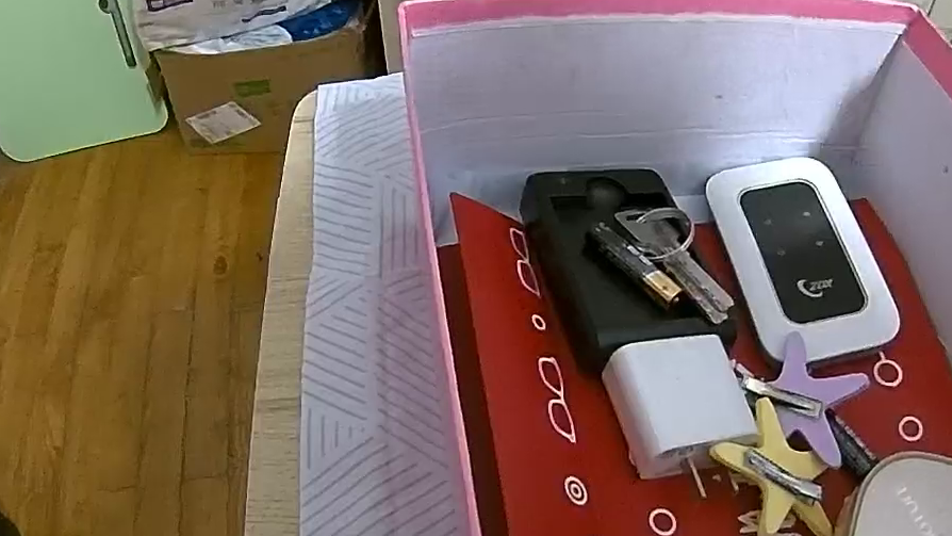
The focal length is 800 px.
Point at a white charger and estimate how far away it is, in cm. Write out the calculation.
Pixel: (679, 404)
Edge pixels: (655, 340), (703, 467)
Size in the image = √((703 − 655)² + (467 − 340)²) = 136 px
Real size ≈ 4.6 cm
Depth = focal length × real size / size in the image = 800 × 4.6 / 136 = 27.1 cm
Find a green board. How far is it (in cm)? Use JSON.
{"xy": [44, 7], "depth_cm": 113.2}
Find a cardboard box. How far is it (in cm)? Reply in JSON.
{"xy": [262, 55], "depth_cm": 116.5}
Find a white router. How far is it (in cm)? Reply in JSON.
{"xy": [802, 253], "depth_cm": 30.4}
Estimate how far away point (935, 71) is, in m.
0.262
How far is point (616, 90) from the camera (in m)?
0.289
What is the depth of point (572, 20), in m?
0.260
